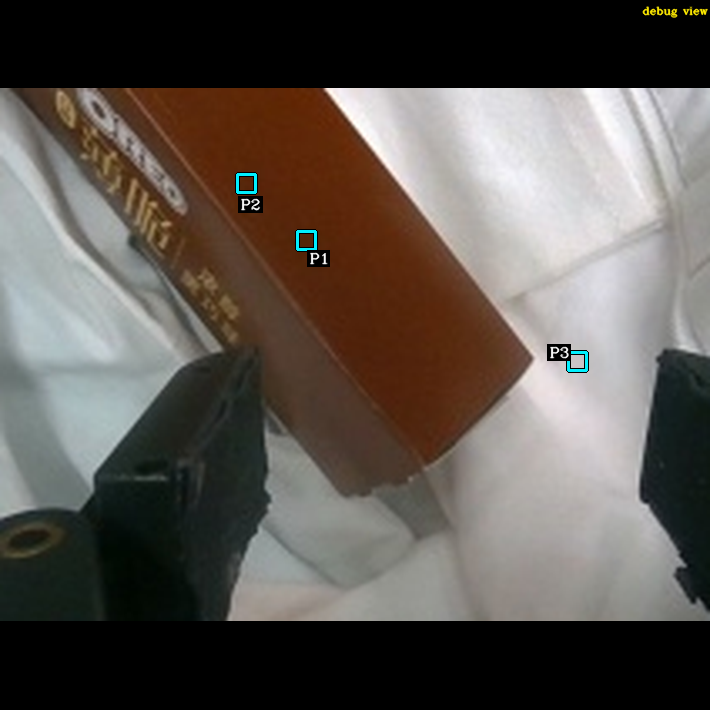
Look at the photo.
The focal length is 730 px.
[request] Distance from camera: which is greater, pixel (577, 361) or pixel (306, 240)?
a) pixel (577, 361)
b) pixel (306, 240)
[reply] a
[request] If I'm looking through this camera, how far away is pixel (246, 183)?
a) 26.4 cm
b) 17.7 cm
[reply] b
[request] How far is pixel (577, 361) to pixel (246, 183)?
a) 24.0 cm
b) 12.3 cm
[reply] b
